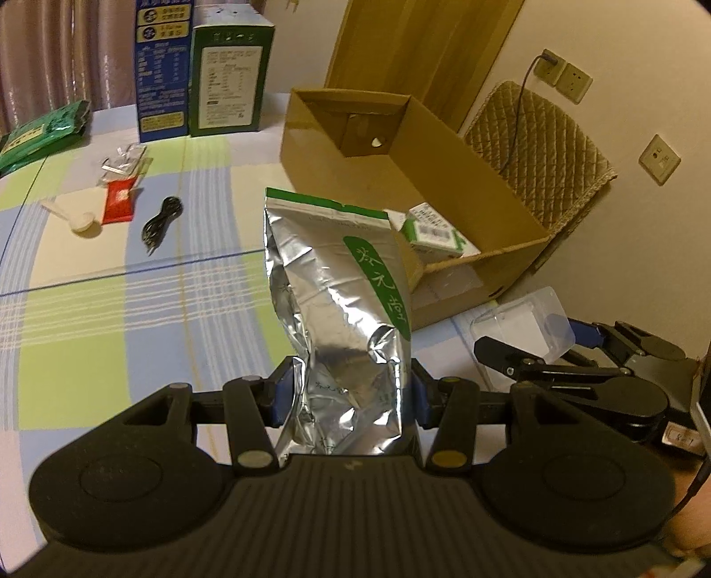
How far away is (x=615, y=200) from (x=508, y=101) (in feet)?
1.278

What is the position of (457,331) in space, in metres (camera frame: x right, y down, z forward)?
(0.130, 0.057, 0.394)

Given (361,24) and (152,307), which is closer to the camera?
(152,307)

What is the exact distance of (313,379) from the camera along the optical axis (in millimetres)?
129

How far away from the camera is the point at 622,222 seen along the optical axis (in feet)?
1.937

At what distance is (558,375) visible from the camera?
148 mm

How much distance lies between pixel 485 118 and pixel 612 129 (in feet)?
1.229

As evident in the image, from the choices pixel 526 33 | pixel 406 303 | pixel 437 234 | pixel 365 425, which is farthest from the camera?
pixel 526 33

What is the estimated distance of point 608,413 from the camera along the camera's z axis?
0.113 m

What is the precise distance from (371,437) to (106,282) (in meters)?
0.348

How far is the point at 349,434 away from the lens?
121mm

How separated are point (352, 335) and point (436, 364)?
25.7 cm

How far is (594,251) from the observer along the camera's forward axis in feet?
2.234

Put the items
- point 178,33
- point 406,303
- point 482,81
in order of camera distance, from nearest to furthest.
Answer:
point 406,303 → point 178,33 → point 482,81

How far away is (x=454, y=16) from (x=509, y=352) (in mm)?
860

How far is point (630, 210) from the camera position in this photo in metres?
0.565

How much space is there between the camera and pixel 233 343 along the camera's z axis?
31.3 centimetres

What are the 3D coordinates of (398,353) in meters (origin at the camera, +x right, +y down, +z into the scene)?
(0.018, 0.027, 0.127)

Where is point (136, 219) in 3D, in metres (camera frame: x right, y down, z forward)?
(-0.284, -0.086, 0.363)

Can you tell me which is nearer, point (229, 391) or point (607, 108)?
point (229, 391)

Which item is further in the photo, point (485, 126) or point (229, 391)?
point (485, 126)

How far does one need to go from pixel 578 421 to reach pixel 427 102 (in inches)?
38.39

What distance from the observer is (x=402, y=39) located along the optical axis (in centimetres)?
63.7
